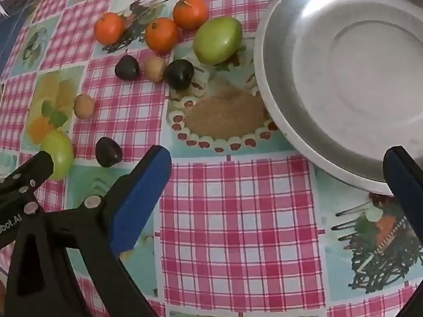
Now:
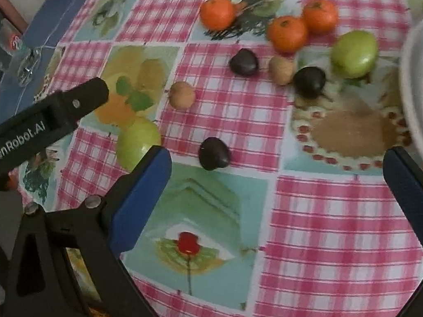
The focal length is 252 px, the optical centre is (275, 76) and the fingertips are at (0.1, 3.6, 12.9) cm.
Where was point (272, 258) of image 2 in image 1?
[167, 243]
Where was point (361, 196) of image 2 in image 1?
[236, 176]
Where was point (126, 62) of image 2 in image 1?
[47, 87]
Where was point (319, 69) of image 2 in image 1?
[186, 61]
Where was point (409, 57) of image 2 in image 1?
[264, 33]
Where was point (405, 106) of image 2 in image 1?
[259, 82]
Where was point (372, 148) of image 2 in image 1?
[243, 127]
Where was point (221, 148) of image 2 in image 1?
[112, 146]
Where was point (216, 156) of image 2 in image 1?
[108, 154]
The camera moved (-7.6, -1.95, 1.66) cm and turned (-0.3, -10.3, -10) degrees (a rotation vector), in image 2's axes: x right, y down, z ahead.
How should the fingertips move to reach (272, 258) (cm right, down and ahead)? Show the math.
Match in image 1: (167, 243)
Lens distortion: too large to triangulate
Depth by eye: about 15.2 cm
Right of the camera: about -0.2 cm
Down from the camera: about 13.6 cm
From the fingertips = (right, down, depth) - fingertips = (-0.2, 13.6, 15.2) - (0.1, 3.6, 12.9) = (-0.3, 10.0, 2.3) cm
Between the fingers? no
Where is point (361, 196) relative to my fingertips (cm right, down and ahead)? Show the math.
Match in image 1: (236, 176)
Lens distortion: too large to triangulate
Depth by eye: about 17.0 cm
Right of the camera: about 6.6 cm
Down from the camera: about 9.3 cm
From the fingertips = (right, down, depth) - fingertips = (6.6, 9.3, 17.0) - (0.1, 3.6, 12.9) = (6.5, 5.7, 4.1) cm
Between the fingers? no
